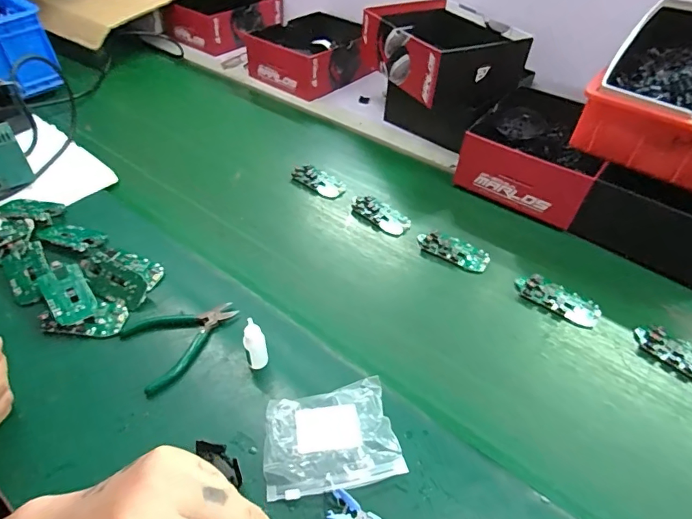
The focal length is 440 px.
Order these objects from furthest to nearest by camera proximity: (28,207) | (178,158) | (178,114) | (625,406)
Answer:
(178,114)
(178,158)
(28,207)
(625,406)

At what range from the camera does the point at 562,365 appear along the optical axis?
0.501 meters

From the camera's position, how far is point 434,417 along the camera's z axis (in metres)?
0.448

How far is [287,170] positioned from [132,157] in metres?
0.275

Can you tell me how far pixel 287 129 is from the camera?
32.41 inches

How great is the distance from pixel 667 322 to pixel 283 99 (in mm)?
752

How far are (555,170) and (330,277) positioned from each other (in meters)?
0.348

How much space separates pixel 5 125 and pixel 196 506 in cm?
67.6

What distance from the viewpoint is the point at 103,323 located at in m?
0.500

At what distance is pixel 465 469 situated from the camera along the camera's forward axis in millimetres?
416

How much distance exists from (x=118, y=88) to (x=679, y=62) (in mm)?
1001

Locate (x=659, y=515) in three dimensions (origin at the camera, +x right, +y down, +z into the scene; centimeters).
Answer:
(27.5, 22.5, 39.8)

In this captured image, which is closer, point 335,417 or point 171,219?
point 335,417

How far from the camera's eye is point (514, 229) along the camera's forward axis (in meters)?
0.677

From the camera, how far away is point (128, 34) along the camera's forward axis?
1.005m

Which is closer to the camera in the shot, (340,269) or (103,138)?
(340,269)

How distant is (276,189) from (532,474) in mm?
513

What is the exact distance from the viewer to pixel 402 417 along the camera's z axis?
17.52 inches

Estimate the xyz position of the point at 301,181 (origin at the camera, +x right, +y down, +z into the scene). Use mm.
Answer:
(-73, -126, 715)

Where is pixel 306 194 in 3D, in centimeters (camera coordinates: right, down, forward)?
(-6.4, -10.3, 70.2)

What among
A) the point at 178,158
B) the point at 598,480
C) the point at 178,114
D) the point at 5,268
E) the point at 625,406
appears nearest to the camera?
the point at 598,480

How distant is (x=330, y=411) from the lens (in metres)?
0.441
